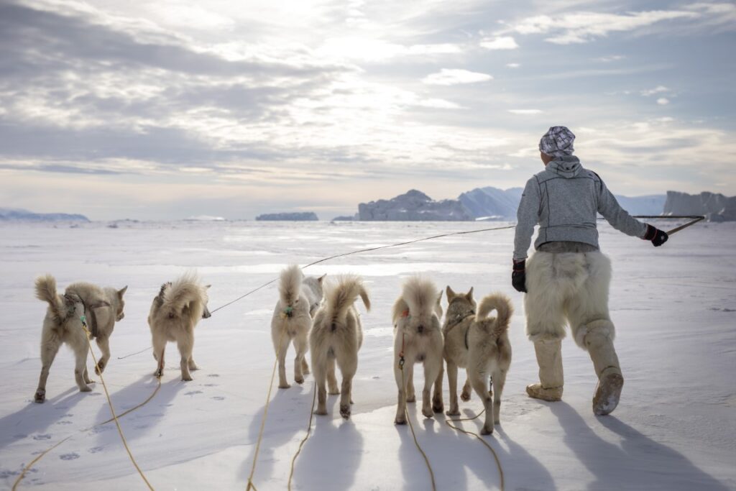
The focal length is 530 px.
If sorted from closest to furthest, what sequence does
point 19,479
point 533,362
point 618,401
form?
point 19,479 < point 618,401 < point 533,362

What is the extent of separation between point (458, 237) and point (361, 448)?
41.0 meters

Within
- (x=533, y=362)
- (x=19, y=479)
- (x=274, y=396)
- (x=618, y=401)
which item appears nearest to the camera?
(x=19, y=479)

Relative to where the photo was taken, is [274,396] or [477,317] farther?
[274,396]

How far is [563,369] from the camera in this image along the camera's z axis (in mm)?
6105

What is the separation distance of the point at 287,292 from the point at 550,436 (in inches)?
114

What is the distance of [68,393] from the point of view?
213 inches

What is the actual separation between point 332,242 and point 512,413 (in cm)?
3142

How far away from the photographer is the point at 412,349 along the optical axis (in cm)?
454

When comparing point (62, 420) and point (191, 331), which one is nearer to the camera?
point (62, 420)

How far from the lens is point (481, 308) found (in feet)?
14.6

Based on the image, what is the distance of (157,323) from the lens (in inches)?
230

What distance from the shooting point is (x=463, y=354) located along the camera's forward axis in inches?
184

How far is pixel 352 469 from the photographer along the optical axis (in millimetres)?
3666

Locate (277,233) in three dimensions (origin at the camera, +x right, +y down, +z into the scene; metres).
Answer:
(-9.21, -1.24, 53.41)

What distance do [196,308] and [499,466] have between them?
383 cm

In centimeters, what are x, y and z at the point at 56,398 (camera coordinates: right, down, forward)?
(-310, 152, 525)

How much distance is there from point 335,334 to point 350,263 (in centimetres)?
1499

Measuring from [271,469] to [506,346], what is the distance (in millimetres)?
2054

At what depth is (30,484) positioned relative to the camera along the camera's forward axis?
137 inches

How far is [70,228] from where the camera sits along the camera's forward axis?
211ft

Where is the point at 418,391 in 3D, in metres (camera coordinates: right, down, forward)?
(0.53, 1.53, 5.53)
